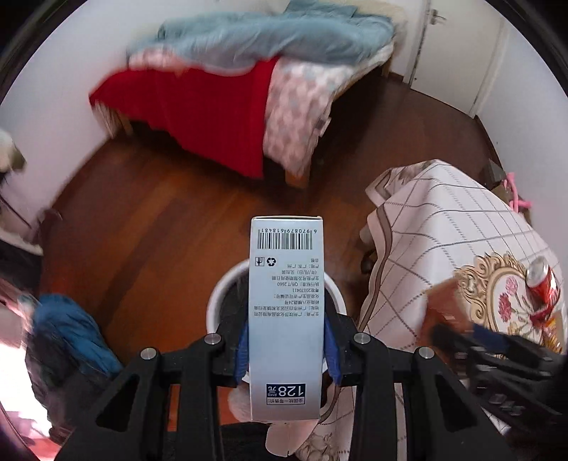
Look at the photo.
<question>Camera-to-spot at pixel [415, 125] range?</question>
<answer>1.173 m</answer>
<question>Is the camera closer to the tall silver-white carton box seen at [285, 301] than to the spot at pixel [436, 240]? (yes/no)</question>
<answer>Yes</answer>
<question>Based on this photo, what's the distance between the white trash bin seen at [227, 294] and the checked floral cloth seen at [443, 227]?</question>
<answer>0.391 m</answer>
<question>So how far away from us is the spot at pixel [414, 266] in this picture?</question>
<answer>0.259 m</answer>
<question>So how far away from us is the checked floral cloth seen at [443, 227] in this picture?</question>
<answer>0.258 m</answer>
